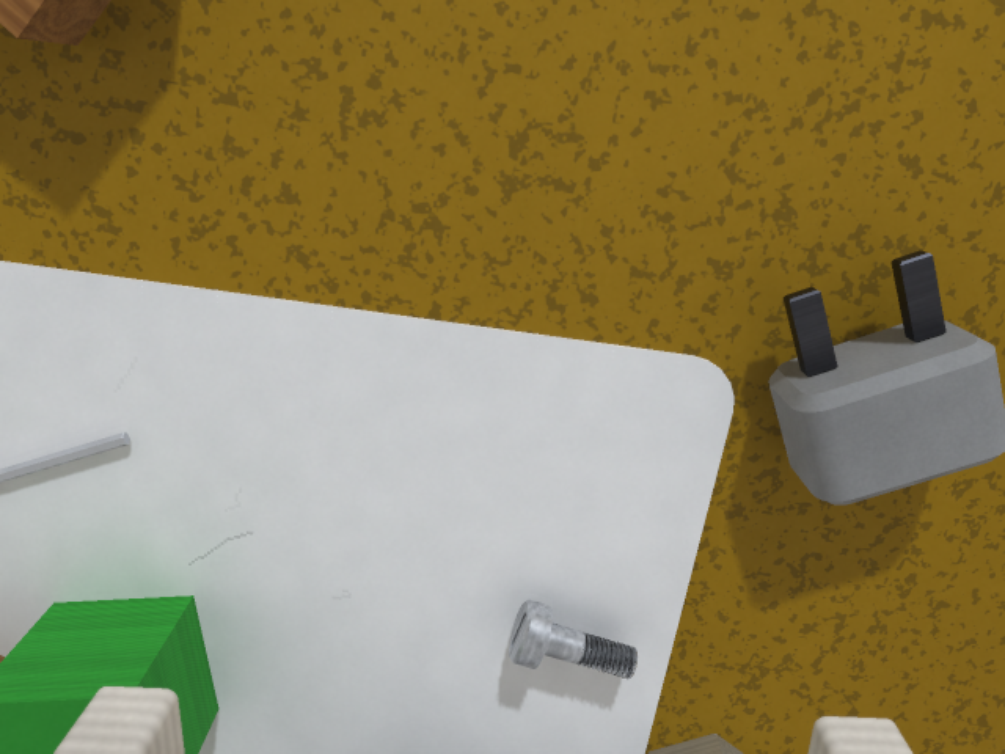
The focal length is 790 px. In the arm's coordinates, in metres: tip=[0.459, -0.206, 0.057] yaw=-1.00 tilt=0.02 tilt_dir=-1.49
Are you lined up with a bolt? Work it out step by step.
Bolt: at (566, 644)
Spot straight below the gripper: (497, 469)
Offset right in the picture ≈ 0.017 m
Offset up in the picture ≈ -0.040 m
Picture right, in the arm's axes = (cos(yaw), sin(yaw)) = (cos(-1.00), sin(-1.00)) = (0.540, -0.841)
Picture up, in the arm's axes = (-sin(yaw), cos(yaw)) = (0.841, 0.540)
Move = offset right · picture right + offset up · picture up = 0.017 · (0.540, -0.841) + (-0.040) · (0.841, 0.540) = (-0.024, -0.036) m
Goal = tip + move = (0.459, -0.206) + (-0.024, -0.036) = (0.435, -0.242) m
Distance to move = √((-0.024)² + (-0.036)²) = 0.043 m
Lined up (within 0.02 m)? 0.043 ≥ 0.02, so no
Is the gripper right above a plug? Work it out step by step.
Plug: at (888, 395)
Spot straight below the gripper: (497, 469)
Offset right in the picture ≈ 0.074 m
Offset up in the picture ≈ 0.031 m
Picture right, in the arm's axes = (cos(yaw), sin(yaw)) = (cos(-1.00), sin(-1.00)) = (0.540, -0.841)
Picture up, in the arm's axes = (-sin(yaw), cos(yaw)) = (0.841, 0.540)
Move = offset right · picture right + offset up · picture up = 0.074 · (0.540, -0.841) + 0.031 · (0.841, 0.540) = (0.066, -0.045) m
Goal = tip + move = (0.459, -0.206) + (0.066, -0.045) = (0.525, -0.251) m
Distance to move = √(0.066² + (-0.045)²) = 0.080 m
Lined up (within 0.02 m)? 0.080 ≥ 0.02, so no
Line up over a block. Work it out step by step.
Block: at (99, 657)
Spot straight below the gripper: (497, 469)
Offset right in the picture ≈ -0.086 m
Offset up in the picture ≈ -0.038 m
Picture right, in the arm's axes = (cos(yaw), sin(yaw)) = (cos(-1.00), sin(-1.00)) = (0.540, -0.841)
Picture up, in the arm's axes = (-sin(yaw), cos(yaw)) = (0.841, 0.540)
Move = offset right · picture right + offset up · picture up = -0.086 · (0.540, -0.841) + (-0.038) · (0.841, 0.540) = (-0.078, 0.052) m
Goal = tip + move = (0.459, -0.206) + (-0.078, 0.052) = (0.381, -0.154) m
Distance to move = √((-0.078)² + 0.052²) = 0.094 m
Lined up already (within 0.02 m)? 0.094 ≥ 0.02, so no
